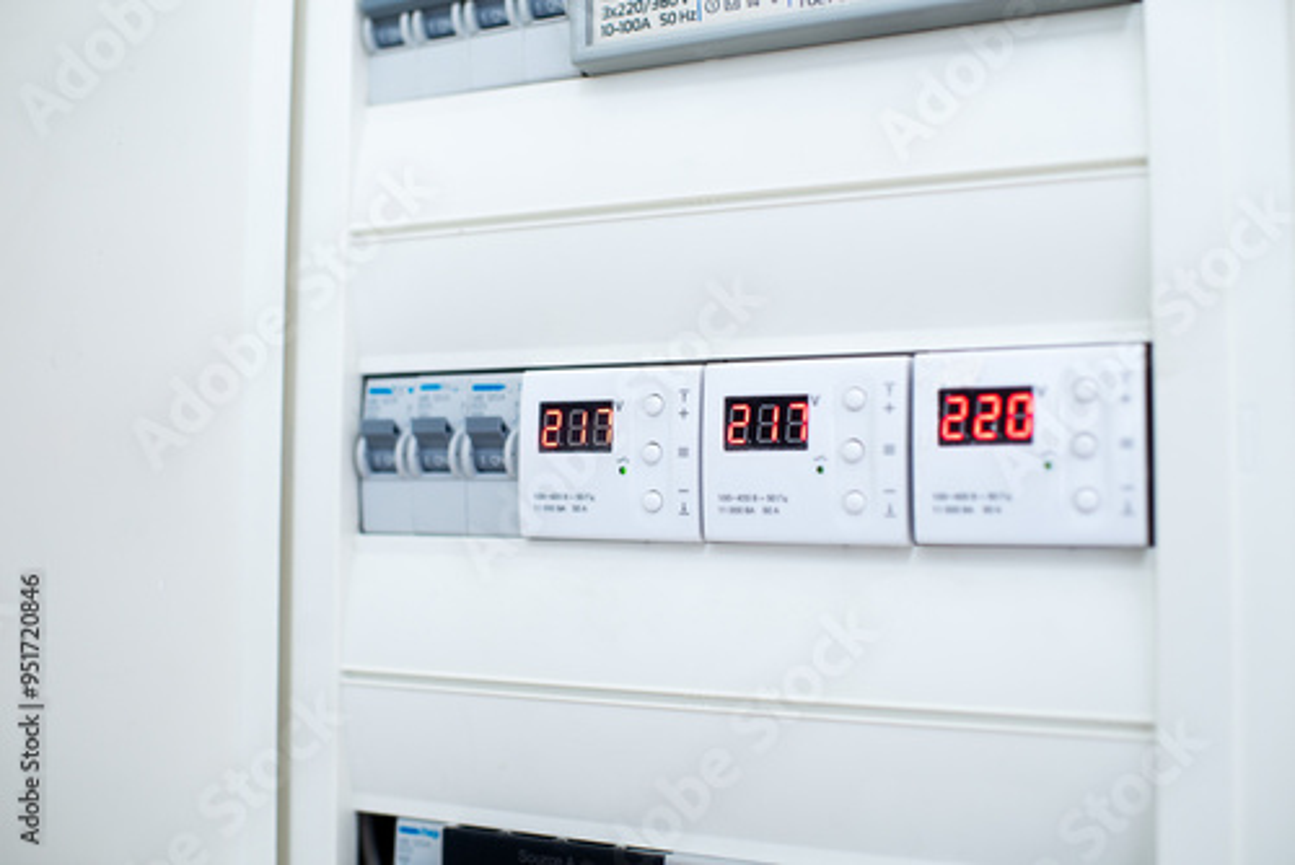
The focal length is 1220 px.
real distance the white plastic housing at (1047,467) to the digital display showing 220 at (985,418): 1.8 cm.
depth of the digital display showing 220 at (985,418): 28.1 cm.
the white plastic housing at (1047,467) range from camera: 27.6 cm.
